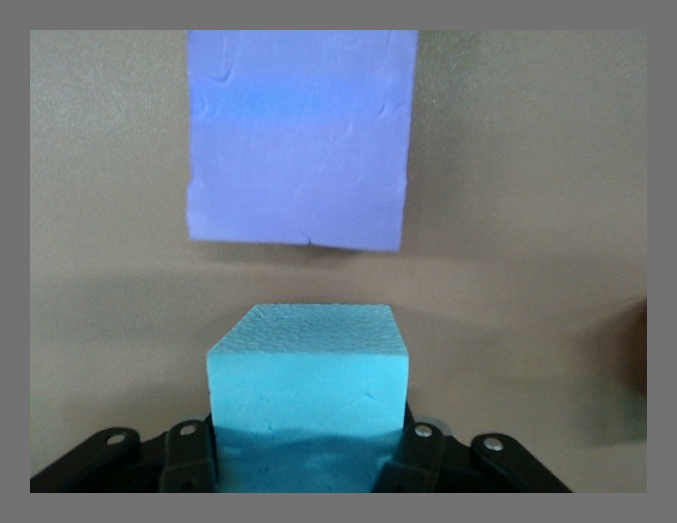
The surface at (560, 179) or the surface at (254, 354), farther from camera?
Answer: the surface at (560, 179)
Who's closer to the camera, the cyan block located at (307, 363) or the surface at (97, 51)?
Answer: the cyan block located at (307, 363)
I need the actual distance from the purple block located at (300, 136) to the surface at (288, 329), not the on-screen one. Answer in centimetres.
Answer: 6.2 cm
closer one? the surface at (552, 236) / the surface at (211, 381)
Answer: the surface at (211, 381)
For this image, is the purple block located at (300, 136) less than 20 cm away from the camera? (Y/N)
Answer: Y
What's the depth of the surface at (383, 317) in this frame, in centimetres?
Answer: 14.3 cm
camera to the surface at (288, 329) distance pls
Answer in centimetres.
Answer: 12.6 cm
